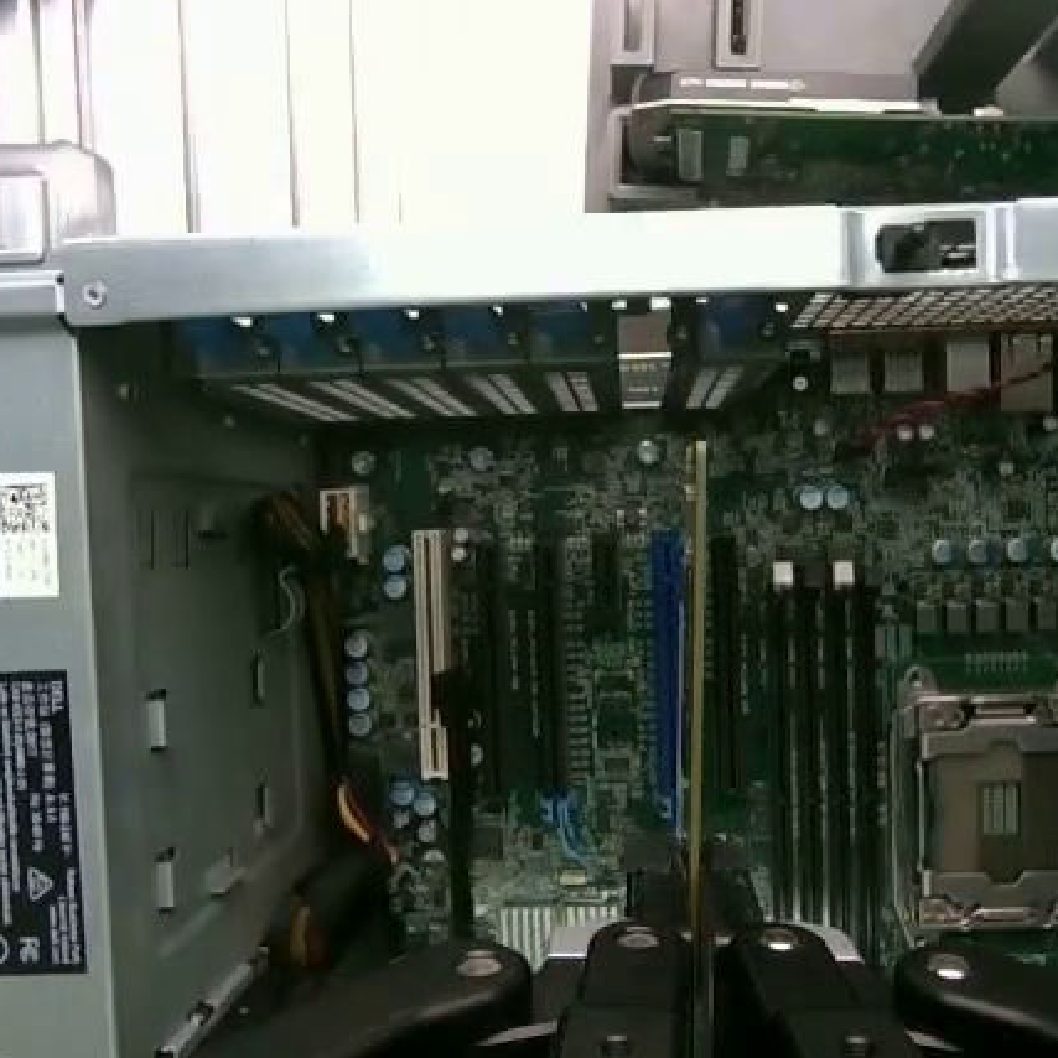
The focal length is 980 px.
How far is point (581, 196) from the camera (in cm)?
35.7
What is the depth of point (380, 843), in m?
0.299
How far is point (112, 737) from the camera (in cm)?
20.9
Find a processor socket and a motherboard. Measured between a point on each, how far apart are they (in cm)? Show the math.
Processor socket: at (1004, 771), depth ≈ 34.2 cm
Motherboard: at (942, 514), depth ≈ 34.3 cm
Offset across the image ≈ 9.3 cm
Depth offset = 34.3 - 34.2 = 0.1 cm
Total distance = √(offset across the image² + depth offset²) = √(9.3² + 0.1²) = 9.3 cm
